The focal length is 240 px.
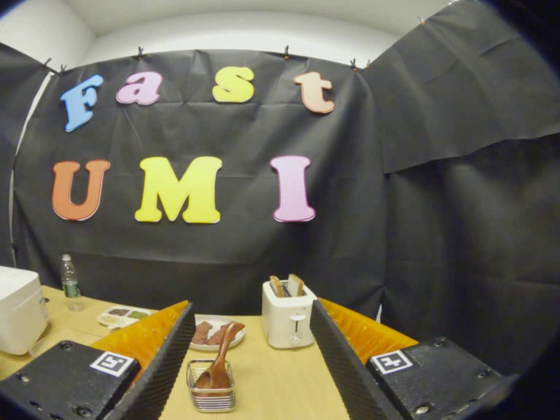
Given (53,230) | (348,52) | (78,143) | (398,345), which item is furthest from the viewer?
(348,52)

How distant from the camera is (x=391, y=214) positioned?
95.5 cm

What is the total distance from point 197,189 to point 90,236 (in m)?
0.526

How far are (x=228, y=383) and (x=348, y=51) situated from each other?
1.933 m

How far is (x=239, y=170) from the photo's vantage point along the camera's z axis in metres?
0.925

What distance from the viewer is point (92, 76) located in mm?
782

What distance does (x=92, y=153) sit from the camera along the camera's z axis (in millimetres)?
771

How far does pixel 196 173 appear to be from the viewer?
0.892m

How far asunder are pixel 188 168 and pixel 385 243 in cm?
92.5

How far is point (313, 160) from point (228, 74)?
67.4 centimetres

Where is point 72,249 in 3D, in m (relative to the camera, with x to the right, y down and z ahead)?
(-0.869, 0.190, 0.690)

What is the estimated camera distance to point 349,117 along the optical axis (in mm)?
1037

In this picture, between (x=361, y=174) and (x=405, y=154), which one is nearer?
(x=405, y=154)

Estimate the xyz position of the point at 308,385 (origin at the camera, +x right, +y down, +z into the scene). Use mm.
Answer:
(75, 399, 346)

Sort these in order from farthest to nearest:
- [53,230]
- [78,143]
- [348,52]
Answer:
[348,52] → [78,143] → [53,230]

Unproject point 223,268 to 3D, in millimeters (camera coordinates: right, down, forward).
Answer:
(-213, 257, 855)

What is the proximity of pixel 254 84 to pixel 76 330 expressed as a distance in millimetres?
1349

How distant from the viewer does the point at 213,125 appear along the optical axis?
0.934 metres

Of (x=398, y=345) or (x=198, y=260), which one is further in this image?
(x=198, y=260)

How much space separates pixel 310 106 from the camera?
1.031 meters

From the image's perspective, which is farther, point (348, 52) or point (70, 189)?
point (348, 52)

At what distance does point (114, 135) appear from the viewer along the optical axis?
0.808m

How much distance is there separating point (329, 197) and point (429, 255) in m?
0.499
